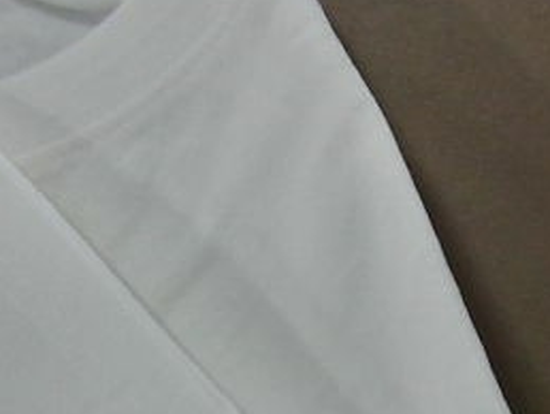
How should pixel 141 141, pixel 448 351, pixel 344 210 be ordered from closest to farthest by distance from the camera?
pixel 448 351 → pixel 344 210 → pixel 141 141

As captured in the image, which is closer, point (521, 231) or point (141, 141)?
point (521, 231)

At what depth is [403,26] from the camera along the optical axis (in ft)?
0.74

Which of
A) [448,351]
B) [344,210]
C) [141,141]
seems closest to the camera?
[448,351]

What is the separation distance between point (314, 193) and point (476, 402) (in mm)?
61

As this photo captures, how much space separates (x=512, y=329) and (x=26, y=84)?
0.13 meters

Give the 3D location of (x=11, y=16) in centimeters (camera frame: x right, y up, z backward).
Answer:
(-6.3, 4.6, -25.6)

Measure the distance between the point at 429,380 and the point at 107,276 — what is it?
0.08m

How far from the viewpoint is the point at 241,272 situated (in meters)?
0.23

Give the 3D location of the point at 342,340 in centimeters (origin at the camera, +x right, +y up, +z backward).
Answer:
(1.4, -2.9, -21.3)

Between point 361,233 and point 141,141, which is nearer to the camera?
point 361,233

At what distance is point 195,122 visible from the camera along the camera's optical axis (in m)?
0.24

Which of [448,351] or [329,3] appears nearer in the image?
[448,351]

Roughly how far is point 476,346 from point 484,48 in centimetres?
6.8

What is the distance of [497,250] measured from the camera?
0.21 meters

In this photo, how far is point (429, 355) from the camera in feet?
0.66

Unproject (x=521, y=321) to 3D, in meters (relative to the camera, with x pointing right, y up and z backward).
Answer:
(0.054, -0.025, -0.210)

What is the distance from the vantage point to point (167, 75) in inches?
9.48

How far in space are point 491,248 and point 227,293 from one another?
2.40 inches

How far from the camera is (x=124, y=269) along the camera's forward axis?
23.9 cm

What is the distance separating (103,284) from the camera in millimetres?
238

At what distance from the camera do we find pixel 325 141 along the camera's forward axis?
22.4 cm

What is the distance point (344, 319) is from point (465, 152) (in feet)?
0.15
